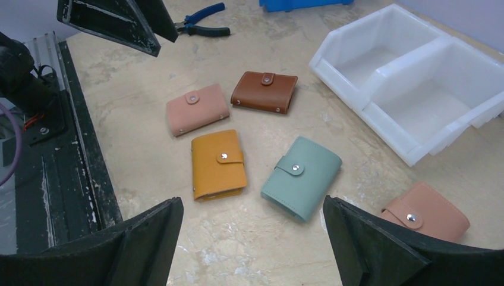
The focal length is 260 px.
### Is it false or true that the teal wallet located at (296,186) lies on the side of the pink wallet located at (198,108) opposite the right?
false

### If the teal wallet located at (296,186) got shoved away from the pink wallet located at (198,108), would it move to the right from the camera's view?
yes

